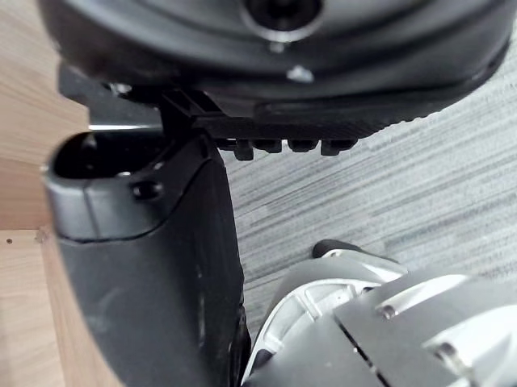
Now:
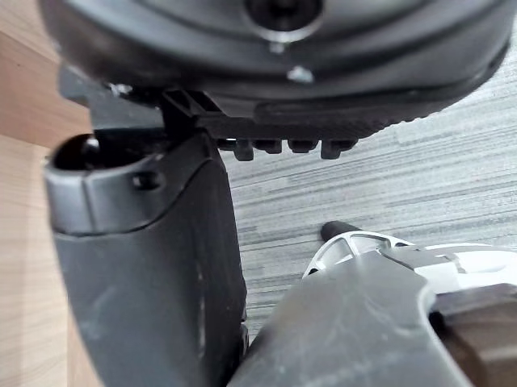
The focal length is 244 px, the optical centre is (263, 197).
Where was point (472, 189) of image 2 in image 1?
[450, 181]
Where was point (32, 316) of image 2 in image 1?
out of view
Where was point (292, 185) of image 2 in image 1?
[273, 212]
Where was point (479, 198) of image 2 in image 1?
[460, 189]
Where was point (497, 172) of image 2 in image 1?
[471, 159]
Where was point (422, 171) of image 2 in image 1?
[397, 173]
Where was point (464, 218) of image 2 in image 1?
[450, 212]
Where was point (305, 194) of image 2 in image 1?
[288, 219]
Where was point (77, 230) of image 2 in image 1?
moved
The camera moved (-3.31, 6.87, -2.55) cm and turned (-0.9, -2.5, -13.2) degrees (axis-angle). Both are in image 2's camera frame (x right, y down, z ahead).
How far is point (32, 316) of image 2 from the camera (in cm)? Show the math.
In image 1: out of view, so can't triangulate
Depth ≈ 57.3 cm
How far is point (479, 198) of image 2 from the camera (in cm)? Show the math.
In image 1: (460, 189)
Lens distortion: small
Without the rotation = (460, 189) rotated by (0.9, 2.5, 13.2) degrees = (475, 233)
Shift in y = 233 − 198 = 35 px
Pixels from centre = 233 − 197 = 36 px
Depth = (focal length × move down − pixels from centre × move ahead) / shift = (244 × 6.87 − 36 × (-2.55)) / 35 = (1676.28 − (-91.8)) / 35 = 1768.08 / 35 = 50.5 cm
